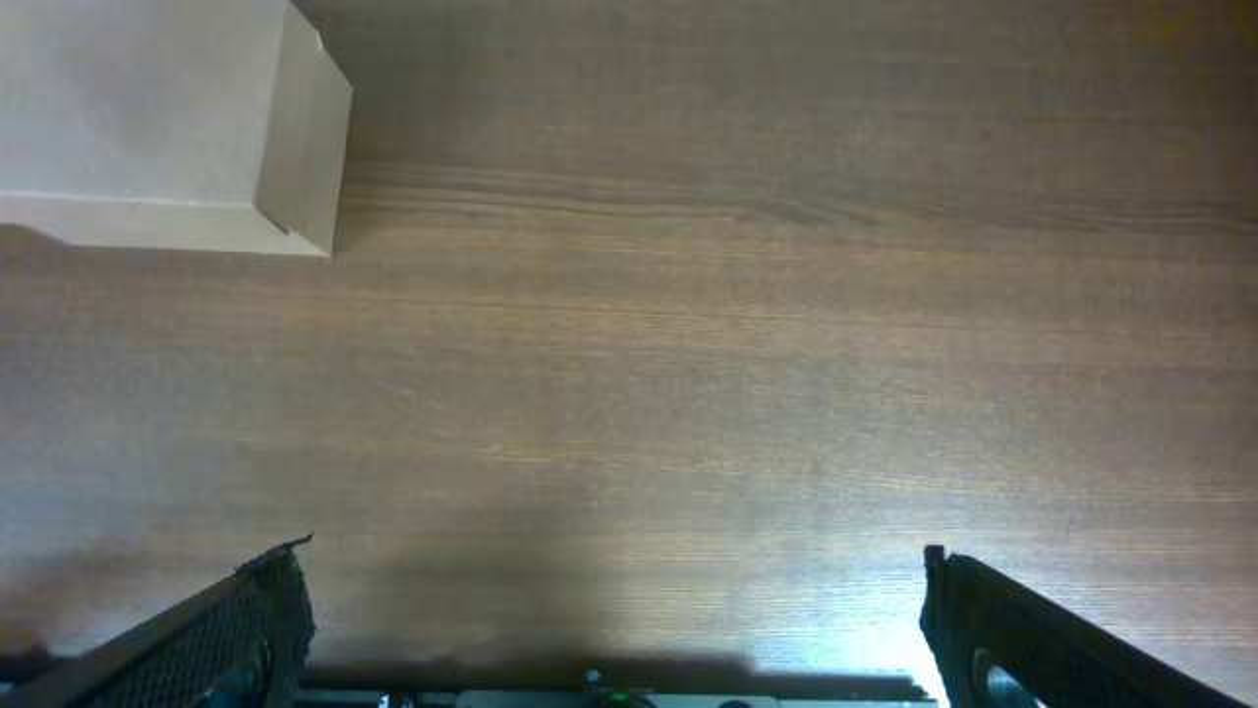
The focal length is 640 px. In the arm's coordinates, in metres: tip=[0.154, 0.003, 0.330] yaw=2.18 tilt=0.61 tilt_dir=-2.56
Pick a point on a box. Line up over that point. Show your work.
Box: pixel (177, 97)
Where the gripper would land: (615, 492)
Error right in the image ≈ -0.259 m
Error up in the image ≈ 0.227 m
Image right, in the arm's axes = (cos(yaw), sin(yaw)) = (cos(2.18), sin(2.18)) = (-0.572, 0.820)
Image up, in the arm's axes = (-sin(yaw), cos(yaw)) = (-0.820, -0.572)
Move = error right · image right + error up · image up = -0.259 · (-0.572, 0.820) + 0.227 · (-0.820, -0.572) = (-0.038, -0.342) m
Target = tip + move = (0.154, 0.003) + (-0.038, -0.342) = (0.116, -0.339) m
Distance to move = √((-0.038)² + (-0.342)²) = 0.344 m
Already lined up (within 0.02 m)? 0.344 ≥ 0.02, so no
